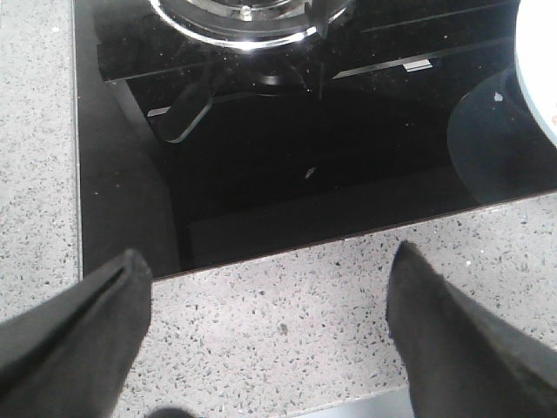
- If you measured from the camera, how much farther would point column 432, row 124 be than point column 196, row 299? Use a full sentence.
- From the viewpoint, point column 432, row 124 is farther than point column 196, row 299 by approximately 4.1 cm.
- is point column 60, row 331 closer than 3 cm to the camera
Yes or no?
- No.
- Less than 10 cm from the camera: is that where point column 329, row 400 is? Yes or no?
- No.
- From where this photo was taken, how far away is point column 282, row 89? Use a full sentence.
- Along the camera's viewing axis, point column 282, row 89 is 30.4 cm out.
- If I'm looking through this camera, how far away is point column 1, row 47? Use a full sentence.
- From the look of it, point column 1, row 47 is 33.4 cm from the camera.
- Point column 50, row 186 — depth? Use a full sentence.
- From the viewpoint of this photo, point column 50, row 186 is 28.1 cm away.
